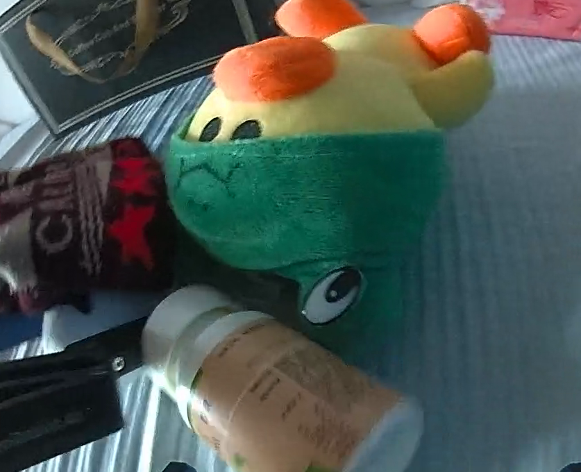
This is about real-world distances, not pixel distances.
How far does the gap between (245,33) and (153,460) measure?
0.362 metres

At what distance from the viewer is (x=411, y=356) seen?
159mm

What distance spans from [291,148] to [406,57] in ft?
0.285

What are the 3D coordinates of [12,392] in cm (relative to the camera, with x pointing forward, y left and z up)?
(10.2, 8.6, -3.9)

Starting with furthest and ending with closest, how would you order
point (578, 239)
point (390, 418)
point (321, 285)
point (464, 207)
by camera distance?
point (464, 207), point (578, 239), point (321, 285), point (390, 418)

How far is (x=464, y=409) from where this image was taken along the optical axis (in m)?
0.138

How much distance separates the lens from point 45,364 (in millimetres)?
121

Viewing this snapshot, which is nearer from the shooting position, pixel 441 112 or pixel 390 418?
pixel 390 418

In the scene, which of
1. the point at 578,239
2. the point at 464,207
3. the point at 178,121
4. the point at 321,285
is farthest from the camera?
the point at 178,121

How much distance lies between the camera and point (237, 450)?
11.5 cm

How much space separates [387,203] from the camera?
0.140 meters

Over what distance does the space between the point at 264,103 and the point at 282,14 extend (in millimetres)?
106

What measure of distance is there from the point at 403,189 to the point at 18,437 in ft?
0.467

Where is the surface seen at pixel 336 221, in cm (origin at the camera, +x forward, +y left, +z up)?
(13.8, -1.5, 0.5)

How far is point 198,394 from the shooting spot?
0.420 feet

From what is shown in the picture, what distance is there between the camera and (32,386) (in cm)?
10.9

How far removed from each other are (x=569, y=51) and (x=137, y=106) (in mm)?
410

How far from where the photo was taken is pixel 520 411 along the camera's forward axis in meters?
0.128

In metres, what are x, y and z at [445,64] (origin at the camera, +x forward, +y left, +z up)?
(0.183, -0.068, 0.085)

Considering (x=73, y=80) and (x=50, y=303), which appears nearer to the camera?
(x=50, y=303)

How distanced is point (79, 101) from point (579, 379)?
498 millimetres

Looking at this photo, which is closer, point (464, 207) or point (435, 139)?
point (435, 139)

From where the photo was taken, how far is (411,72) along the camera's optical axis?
174 millimetres
